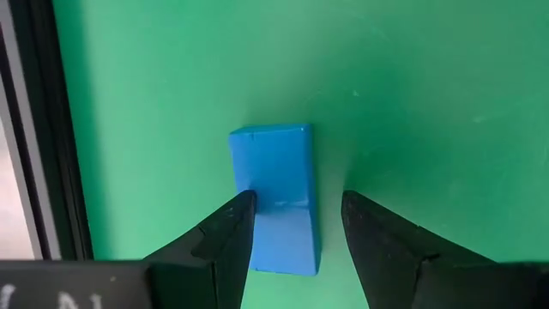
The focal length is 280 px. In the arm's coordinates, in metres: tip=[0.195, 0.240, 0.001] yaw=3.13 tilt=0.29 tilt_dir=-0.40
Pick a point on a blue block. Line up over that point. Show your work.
Blue block: pixel (269, 172)
Where the gripper would land: (302, 205)
Error right in the image ~ -0.012 m
Error up in the image ~ 0.014 m
Image right, in the arm's axes = (cos(yaw), sin(yaw)) = (cos(3.13), sin(3.13)) = (-1.000, 0.012)
Image up, in the arm's axes = (-sin(yaw), cos(yaw)) = (-0.012, -1.000)
Move = error right * image right + error up * image up = -0.012 * (-1.000, 0.012) + 0.014 * (-0.012, -1.000) = (0.012, -0.014) m
Target = tip + move = (0.195, 0.240) + (0.012, -0.014) = (0.207, 0.226) m
Distance to move = sqrt(0.012**2 + (-0.014)**2) = 0.018 m
Lined up already (within 0.02 m)? 0.018 < 0.02, so yes
